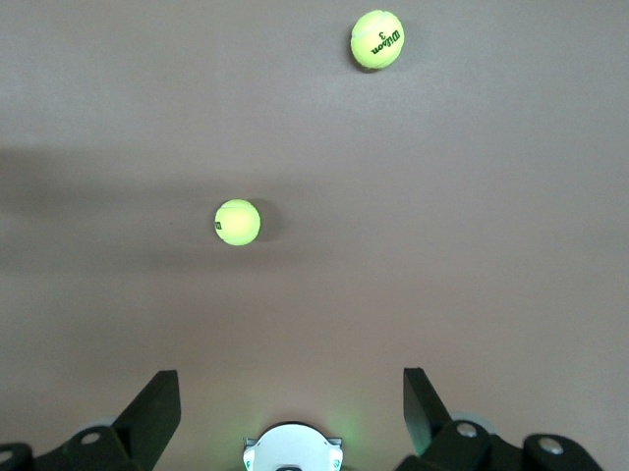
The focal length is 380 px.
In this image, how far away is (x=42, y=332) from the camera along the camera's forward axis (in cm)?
65.3

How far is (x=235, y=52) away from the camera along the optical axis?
20.94 inches

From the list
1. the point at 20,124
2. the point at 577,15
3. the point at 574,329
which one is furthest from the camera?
the point at 574,329

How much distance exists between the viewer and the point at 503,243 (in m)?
0.611

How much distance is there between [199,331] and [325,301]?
22.5cm

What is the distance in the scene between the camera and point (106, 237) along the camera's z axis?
607 millimetres

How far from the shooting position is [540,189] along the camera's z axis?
58.6 centimetres

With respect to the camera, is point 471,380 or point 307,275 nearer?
point 307,275

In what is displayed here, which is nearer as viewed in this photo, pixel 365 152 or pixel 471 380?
pixel 365 152

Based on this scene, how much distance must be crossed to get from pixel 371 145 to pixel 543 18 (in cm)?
28.8

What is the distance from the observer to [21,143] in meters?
0.565

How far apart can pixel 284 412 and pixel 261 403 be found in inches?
1.79

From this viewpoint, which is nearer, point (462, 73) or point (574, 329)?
point (462, 73)

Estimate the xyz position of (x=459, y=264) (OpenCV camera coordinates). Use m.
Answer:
(0.234, 0.045, 0.621)

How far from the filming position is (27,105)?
55.0cm

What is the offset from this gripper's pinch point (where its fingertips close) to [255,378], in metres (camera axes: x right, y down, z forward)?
(-0.100, 0.194, 0.517)

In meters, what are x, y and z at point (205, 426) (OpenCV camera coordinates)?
(-0.208, 0.356, 0.709)

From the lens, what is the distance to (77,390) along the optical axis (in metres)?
0.687

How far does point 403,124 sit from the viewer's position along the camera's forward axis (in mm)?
559

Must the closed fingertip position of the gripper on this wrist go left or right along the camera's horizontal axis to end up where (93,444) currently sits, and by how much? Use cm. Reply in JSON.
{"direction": "left", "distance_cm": 4.8}

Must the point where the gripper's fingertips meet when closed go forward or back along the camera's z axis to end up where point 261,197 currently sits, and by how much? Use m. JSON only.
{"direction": "forward", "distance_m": 0.426}

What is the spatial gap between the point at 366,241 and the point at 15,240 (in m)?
0.565

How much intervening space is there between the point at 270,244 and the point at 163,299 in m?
0.208

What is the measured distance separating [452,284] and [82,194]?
61.0 cm

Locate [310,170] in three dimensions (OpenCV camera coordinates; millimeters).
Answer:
(-10, -102, 578)

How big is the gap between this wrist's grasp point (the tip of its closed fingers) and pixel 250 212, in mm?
400

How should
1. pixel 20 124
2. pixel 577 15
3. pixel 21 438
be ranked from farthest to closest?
pixel 21 438, pixel 20 124, pixel 577 15
